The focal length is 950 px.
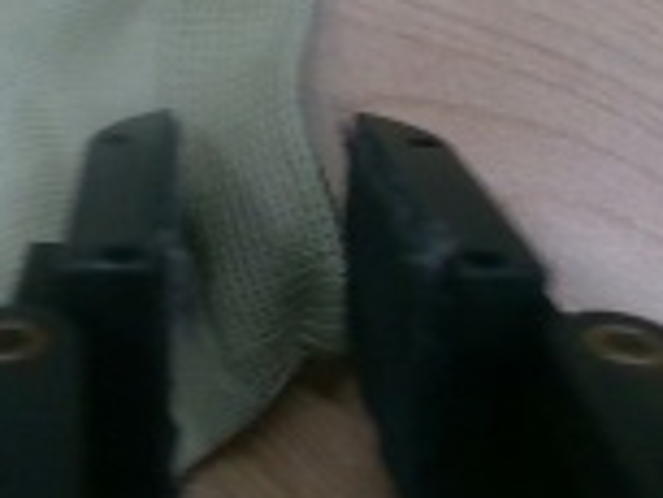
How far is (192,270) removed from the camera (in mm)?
94

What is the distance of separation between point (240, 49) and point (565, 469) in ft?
0.215

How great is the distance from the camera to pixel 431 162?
0.089 metres

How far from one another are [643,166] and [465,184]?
4.6cm

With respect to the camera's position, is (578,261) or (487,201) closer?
(487,201)

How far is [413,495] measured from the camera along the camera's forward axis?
0.082 meters

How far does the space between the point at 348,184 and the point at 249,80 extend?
20mm

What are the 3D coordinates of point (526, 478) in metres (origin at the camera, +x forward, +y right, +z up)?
(0.080, 0.015, -0.018)

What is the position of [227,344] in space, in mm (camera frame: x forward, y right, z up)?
(93, -10, -9)

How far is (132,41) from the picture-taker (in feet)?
0.383

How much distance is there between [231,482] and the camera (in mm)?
110

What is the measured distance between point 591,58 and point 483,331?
6.2 cm

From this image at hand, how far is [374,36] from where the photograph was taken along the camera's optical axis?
0.399 ft

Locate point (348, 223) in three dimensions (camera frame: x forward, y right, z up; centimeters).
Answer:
(9.5, 0.1, 0.3)

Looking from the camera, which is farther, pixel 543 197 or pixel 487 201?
pixel 543 197

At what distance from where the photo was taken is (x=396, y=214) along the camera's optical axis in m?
0.082

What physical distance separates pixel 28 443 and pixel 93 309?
15 mm

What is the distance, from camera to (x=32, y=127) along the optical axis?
0.360 feet

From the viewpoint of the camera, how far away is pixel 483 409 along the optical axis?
79 millimetres

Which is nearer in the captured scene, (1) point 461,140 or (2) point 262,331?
(2) point 262,331

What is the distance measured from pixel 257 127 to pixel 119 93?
0.83 inches
